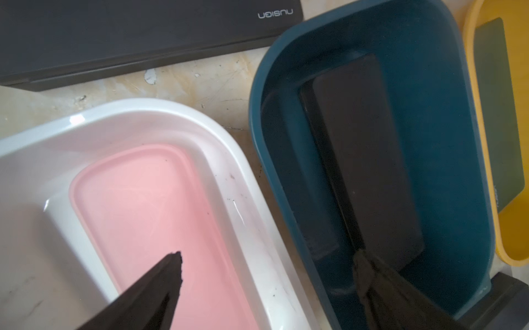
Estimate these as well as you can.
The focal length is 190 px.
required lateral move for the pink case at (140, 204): left
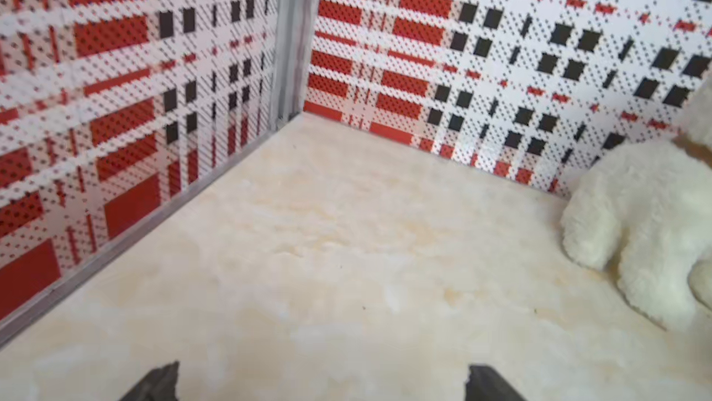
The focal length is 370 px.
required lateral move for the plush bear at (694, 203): right
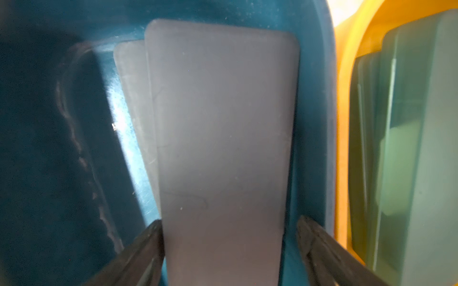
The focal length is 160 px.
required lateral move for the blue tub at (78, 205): left
